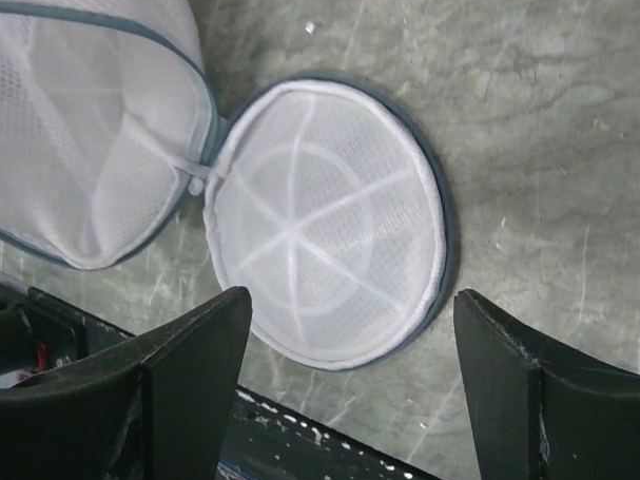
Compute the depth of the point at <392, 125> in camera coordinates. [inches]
Roughly 8.1 inches.
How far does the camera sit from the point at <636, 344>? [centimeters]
Roughly 16.3 centimeters.
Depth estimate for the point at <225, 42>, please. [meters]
Roughly 0.280 meters.
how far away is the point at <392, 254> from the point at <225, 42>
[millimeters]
Roughly 168 millimeters.
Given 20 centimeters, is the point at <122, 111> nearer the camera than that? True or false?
False.
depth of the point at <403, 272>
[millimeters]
Roughly 212 millimeters.
